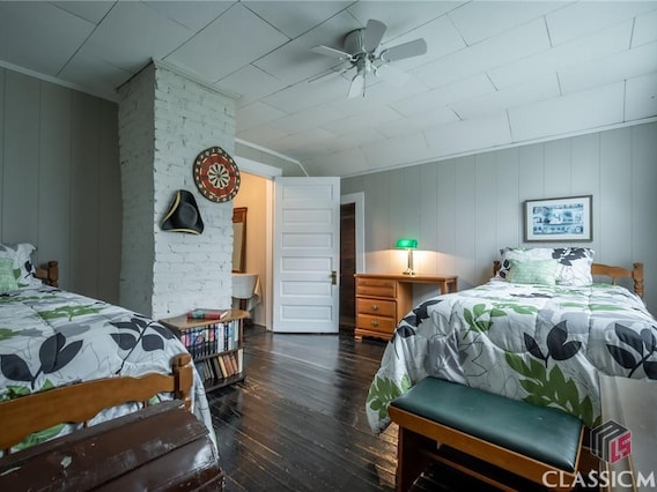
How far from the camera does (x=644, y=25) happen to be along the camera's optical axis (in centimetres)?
213

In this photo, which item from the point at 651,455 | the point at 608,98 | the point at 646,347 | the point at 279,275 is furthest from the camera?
the point at 279,275

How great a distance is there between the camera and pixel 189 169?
267 cm

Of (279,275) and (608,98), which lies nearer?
(608,98)

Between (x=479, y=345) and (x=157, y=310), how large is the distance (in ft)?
7.44

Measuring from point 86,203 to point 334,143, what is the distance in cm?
289

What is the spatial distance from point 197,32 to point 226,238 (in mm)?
1611

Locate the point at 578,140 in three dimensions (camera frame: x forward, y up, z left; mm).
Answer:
(3275, 1065, -2509)

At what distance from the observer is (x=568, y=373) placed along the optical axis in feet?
4.86

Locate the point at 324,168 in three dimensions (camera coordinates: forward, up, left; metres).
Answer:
(4.85, 1.21, 0.07)

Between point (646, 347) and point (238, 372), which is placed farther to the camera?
point (238, 372)

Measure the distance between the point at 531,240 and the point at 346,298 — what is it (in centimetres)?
250

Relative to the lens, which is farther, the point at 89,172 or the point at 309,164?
the point at 309,164

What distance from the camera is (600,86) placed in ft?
9.40

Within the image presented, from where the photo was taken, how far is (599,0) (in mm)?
1926

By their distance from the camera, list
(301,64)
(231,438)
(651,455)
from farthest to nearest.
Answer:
(301,64)
(231,438)
(651,455)

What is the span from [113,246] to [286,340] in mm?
2153

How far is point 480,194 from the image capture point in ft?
12.4

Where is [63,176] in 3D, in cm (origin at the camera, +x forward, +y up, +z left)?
(262, 60, 229)

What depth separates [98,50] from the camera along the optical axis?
2239 mm

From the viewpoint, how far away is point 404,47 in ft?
6.66

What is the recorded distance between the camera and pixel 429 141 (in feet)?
12.8

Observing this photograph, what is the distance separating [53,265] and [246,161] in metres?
2.30
